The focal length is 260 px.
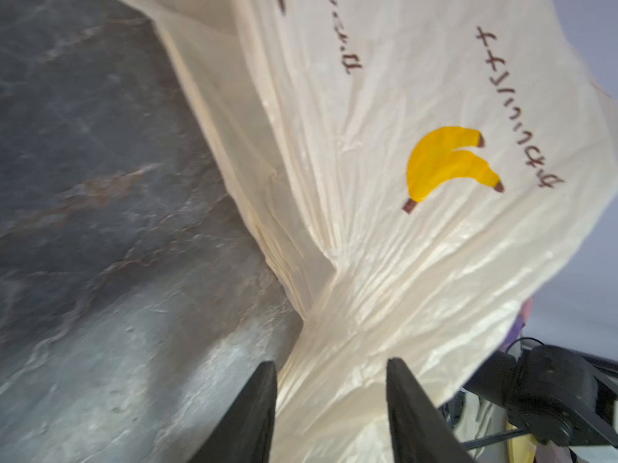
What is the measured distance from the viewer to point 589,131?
0.120m

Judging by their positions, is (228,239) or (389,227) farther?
(228,239)

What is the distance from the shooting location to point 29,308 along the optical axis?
4.35 inches

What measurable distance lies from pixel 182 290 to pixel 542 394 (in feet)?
1.138

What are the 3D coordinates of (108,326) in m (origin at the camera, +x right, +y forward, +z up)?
(-0.091, 0.126, -0.040)

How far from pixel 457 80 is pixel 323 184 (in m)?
0.082

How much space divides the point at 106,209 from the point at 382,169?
4.81 inches

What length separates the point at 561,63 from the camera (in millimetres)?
123

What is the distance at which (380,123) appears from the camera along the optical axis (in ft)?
0.352

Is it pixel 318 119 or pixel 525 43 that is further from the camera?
pixel 525 43

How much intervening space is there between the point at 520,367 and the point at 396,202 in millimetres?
320

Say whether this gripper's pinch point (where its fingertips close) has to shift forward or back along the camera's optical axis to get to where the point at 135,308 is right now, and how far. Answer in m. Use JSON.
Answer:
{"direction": "forward", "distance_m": 0.037}

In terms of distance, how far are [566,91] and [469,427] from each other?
43.4 centimetres

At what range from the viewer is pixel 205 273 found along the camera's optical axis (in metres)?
0.149

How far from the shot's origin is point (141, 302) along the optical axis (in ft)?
0.434

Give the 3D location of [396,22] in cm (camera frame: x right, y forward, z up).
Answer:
(3.9, 11.2, 8.7)

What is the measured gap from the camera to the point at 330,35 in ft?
0.318

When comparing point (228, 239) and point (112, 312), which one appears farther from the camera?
point (228, 239)

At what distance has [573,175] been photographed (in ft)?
0.384

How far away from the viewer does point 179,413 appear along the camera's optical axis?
0.146 metres

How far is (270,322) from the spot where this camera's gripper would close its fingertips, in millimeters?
87

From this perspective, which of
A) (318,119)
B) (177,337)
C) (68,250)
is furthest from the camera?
(177,337)

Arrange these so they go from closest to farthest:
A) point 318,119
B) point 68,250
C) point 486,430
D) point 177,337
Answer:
point 318,119 < point 68,250 < point 177,337 < point 486,430

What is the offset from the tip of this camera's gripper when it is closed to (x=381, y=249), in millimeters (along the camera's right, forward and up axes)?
(24, 12, 43)

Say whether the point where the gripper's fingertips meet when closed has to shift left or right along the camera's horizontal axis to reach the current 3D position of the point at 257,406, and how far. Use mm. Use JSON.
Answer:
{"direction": "left", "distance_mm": 20}

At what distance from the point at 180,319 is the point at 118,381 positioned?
34 millimetres

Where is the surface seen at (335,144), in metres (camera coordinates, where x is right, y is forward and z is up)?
(0.011, 0.100, 0.031)
